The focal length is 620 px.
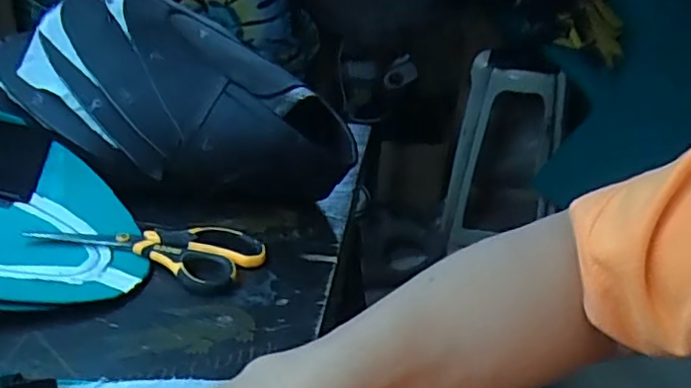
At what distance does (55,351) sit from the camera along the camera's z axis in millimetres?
439

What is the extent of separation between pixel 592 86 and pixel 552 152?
0.198 m

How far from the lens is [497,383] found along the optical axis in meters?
0.297

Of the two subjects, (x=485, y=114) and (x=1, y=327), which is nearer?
(x=1, y=327)

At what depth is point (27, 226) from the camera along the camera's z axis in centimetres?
54.8

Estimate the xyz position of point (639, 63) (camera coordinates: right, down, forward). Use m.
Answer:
(0.778, -0.345, 1.658)

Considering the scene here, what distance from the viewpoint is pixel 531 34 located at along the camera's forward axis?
1.569 meters

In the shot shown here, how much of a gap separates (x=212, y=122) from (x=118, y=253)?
0.475 ft

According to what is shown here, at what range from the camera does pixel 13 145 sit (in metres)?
0.582

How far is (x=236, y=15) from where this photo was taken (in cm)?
174.3

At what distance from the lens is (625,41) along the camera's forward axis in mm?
1685

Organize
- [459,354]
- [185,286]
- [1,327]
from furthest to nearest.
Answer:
1. [185,286]
2. [1,327]
3. [459,354]

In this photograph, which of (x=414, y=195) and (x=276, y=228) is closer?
(x=276, y=228)

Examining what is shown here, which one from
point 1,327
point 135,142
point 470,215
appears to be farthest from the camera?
point 470,215

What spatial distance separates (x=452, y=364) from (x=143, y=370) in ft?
0.795

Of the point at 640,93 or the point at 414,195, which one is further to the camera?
the point at 414,195

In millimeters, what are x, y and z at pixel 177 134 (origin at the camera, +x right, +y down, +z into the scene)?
(-154, -54, 572)

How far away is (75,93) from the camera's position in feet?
1.922

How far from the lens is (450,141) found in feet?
6.469

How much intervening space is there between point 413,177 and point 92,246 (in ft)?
5.079

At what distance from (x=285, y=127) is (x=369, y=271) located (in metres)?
1.130

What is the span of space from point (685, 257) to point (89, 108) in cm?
51.1

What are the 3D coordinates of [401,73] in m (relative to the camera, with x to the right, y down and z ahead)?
(0.140, -0.300, 1.553)
